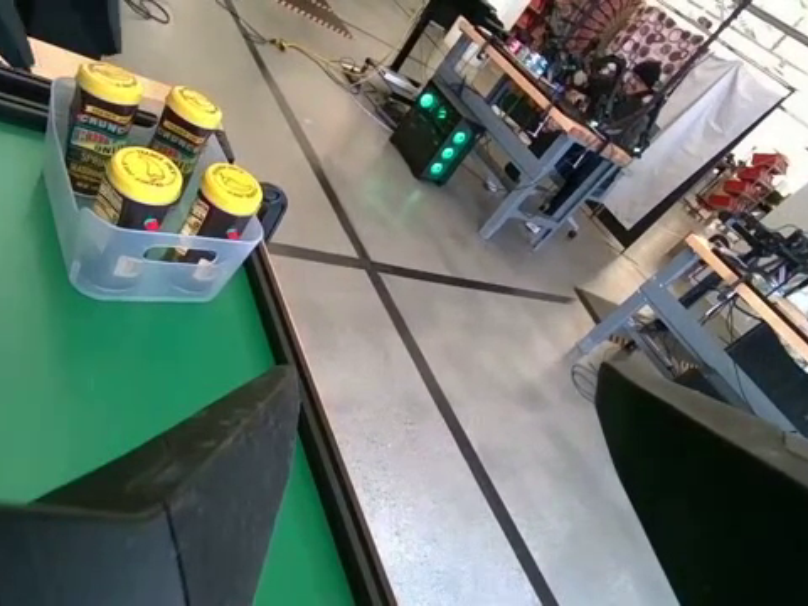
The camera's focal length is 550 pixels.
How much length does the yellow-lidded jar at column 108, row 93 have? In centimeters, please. about 11.0 cm
